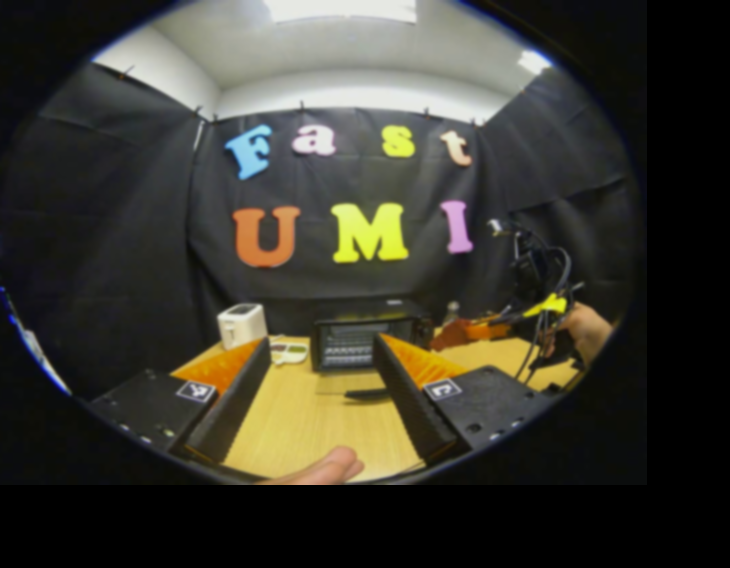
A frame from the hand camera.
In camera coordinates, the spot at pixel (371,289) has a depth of 0.912 meters.
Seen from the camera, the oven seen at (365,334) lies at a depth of 0.710 meters.
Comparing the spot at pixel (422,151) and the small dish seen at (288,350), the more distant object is the spot at pixel (422,151).
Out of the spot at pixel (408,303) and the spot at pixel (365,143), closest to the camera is the spot at pixel (408,303).
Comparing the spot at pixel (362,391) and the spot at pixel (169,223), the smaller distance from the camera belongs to the spot at pixel (362,391).
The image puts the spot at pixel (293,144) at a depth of 1.024 meters.
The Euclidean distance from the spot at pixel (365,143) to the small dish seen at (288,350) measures 1.145 meters.
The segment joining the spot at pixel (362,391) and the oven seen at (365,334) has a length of 0.354 meters.
